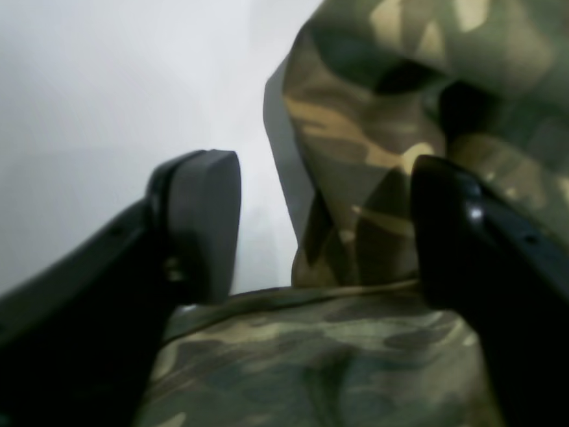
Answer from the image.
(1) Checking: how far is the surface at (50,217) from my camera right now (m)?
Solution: 0.134
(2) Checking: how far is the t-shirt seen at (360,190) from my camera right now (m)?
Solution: 0.128
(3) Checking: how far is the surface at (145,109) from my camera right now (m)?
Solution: 0.139
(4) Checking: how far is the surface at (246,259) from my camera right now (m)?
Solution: 0.146
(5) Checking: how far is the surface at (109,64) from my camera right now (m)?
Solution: 0.136
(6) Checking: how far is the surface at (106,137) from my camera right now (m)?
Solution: 0.137
